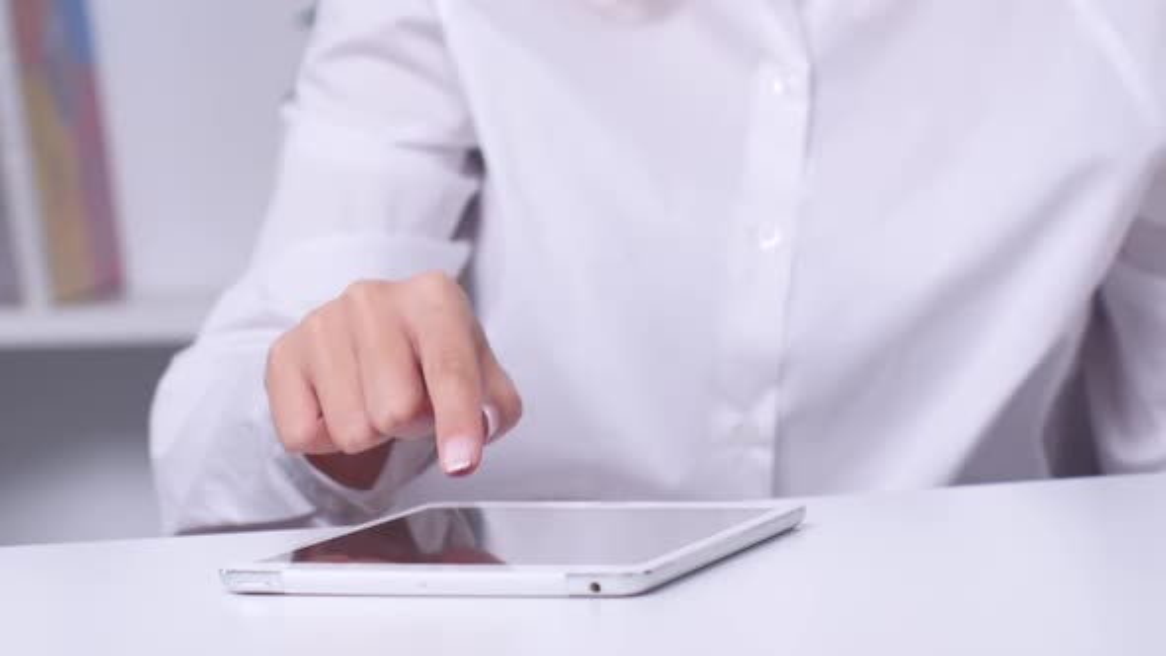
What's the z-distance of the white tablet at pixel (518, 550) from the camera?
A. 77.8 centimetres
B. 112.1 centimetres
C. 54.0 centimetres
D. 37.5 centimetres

A. 77.8 centimetres

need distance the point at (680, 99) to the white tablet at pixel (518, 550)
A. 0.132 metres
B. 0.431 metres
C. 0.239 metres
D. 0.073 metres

B. 0.431 metres

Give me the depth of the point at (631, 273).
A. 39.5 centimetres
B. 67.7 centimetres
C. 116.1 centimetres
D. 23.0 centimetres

C. 116.1 centimetres

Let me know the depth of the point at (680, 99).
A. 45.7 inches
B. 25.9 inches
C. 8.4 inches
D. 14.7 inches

A. 45.7 inches

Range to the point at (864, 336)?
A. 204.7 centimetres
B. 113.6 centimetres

B. 113.6 centimetres

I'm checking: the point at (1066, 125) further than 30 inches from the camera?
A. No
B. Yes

B. Yes

